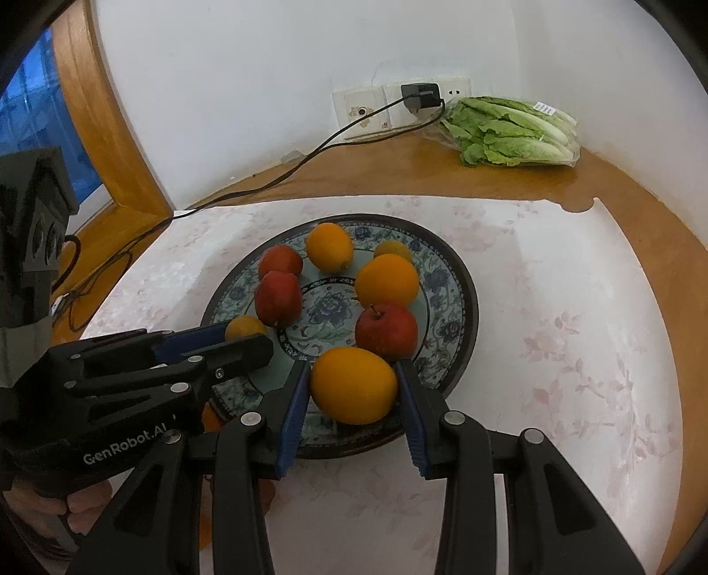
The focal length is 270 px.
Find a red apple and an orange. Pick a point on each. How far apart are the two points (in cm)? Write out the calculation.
Red apple: pixel (387, 330), depth ≈ 12.3 cm
Orange: pixel (389, 278), depth ≈ 14.5 cm
Gap across the image ≈ 2.6 cm
Depth gap = 14.5 - 12.3 = 2.2 cm
Straight-line distance = √(gap across the image² + depth gap²) = √(2.6² + 2.2²) = 3.4 cm
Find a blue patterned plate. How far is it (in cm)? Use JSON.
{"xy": [446, 312], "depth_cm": 14.8}
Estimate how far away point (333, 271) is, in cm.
18.0
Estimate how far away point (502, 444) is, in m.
0.067
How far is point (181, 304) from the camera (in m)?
0.218
